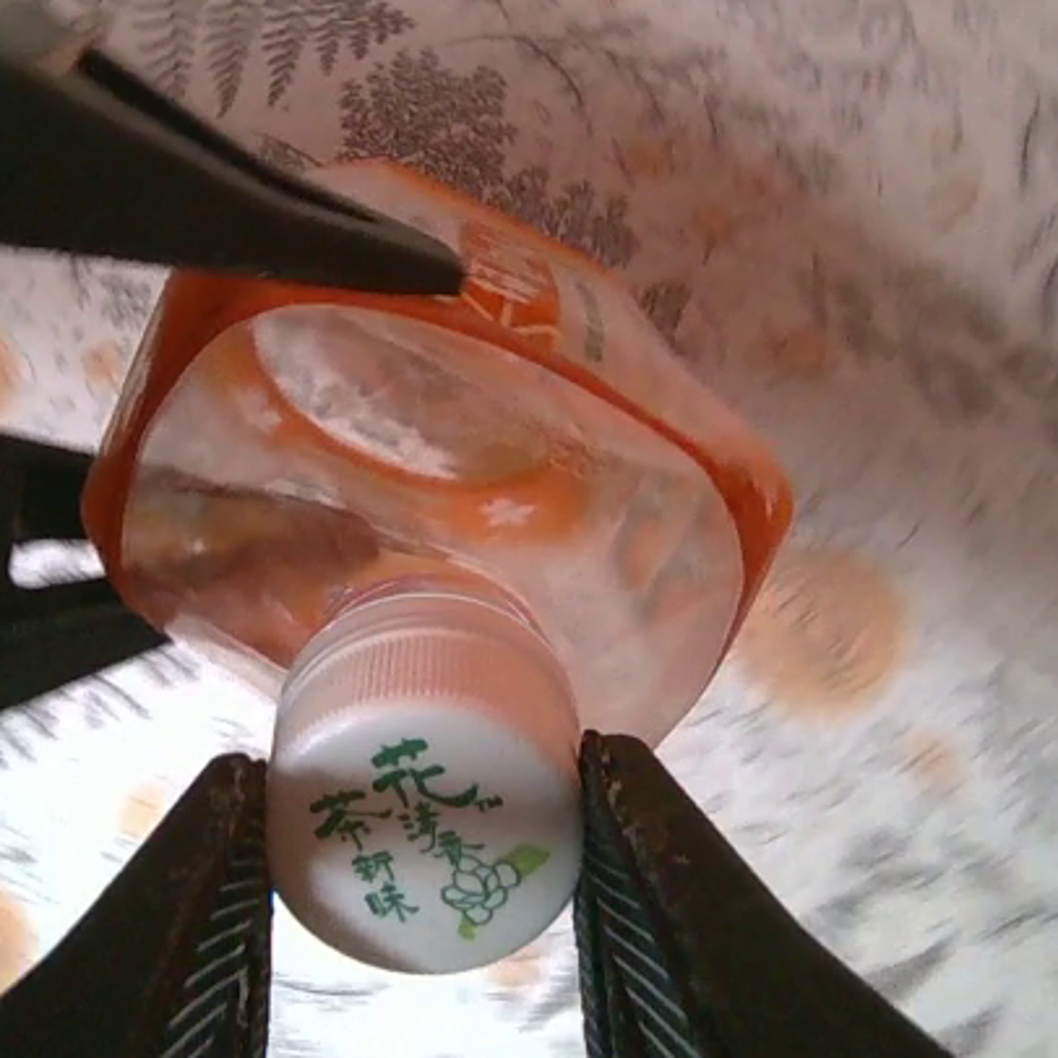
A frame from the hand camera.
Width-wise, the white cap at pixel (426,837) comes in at 3 cm.
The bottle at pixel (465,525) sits 14 cm from the camera.
